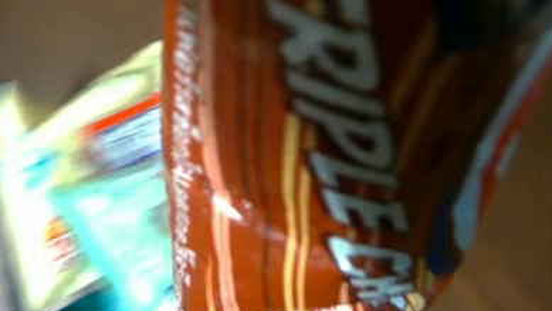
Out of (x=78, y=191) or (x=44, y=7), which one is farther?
(x=44, y=7)

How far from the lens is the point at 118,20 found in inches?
12.05

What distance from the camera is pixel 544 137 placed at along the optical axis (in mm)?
307

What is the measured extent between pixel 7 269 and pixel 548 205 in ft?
1.15

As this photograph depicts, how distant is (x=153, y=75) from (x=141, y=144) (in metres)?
0.04

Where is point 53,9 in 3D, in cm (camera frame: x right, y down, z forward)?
(-15.4, -10.0, 30.6)

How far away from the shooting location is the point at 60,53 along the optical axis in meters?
0.30

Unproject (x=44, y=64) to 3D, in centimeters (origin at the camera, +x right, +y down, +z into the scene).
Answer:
(-15.6, -6.1, 30.3)

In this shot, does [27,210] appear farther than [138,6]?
No

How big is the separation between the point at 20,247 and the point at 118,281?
0.06m

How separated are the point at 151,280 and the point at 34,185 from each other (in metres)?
0.08

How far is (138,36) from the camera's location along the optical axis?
1.003 feet

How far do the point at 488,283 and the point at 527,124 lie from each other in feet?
0.35

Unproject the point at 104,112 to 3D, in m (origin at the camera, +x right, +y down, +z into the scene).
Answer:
(-0.093, -0.023, 0.247)

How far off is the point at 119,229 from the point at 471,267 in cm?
21.6

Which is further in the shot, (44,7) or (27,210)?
(44,7)

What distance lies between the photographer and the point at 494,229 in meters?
0.30

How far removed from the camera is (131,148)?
253 mm

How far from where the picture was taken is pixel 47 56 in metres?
0.30

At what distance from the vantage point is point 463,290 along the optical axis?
0.979ft

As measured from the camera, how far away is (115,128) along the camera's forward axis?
0.824 ft
